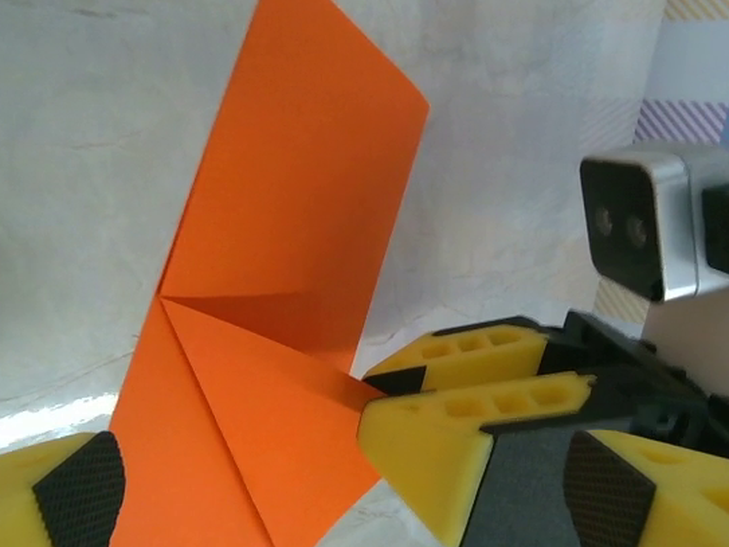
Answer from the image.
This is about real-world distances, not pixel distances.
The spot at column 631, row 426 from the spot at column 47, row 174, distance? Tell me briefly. The distance is about 149 millimetres.
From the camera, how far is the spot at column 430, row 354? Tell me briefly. 182 millimetres.
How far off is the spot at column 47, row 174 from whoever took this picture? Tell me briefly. 106 millimetres, roughly.
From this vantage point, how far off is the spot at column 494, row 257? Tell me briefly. 326 millimetres from the camera.
